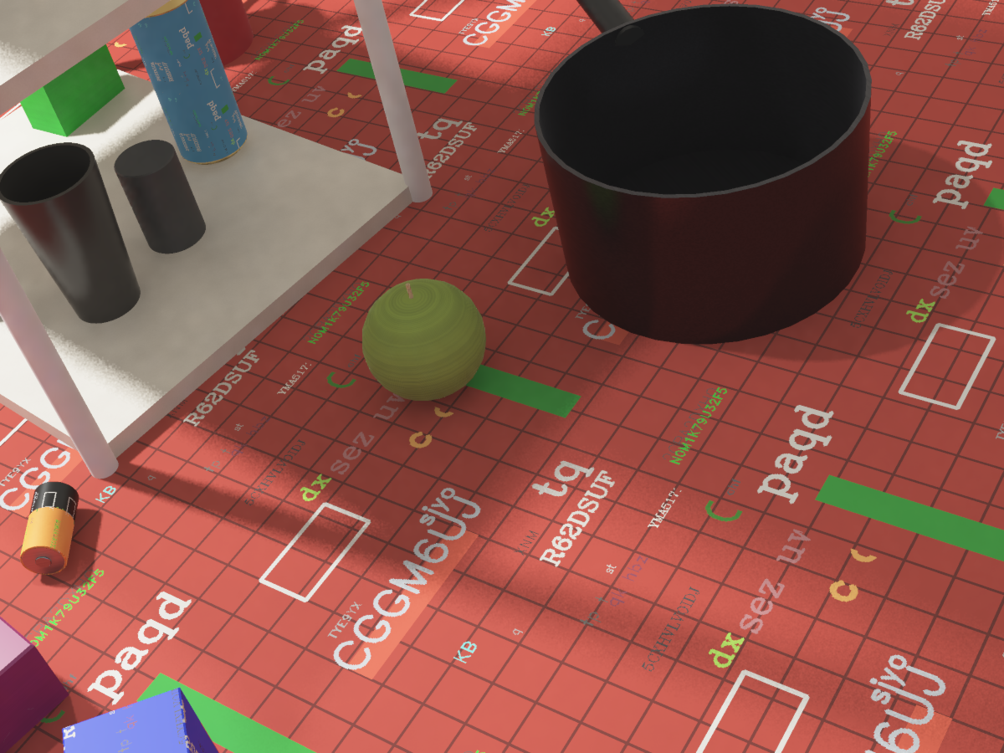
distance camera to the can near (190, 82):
40.0 inches
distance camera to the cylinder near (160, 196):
37.9 inches
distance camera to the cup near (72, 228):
35.2 inches
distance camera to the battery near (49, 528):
32.0 inches
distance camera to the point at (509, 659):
28.4 inches
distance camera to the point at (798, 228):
31.7 inches
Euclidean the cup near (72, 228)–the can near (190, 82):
6.9 inches
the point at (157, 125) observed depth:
44.2 inches
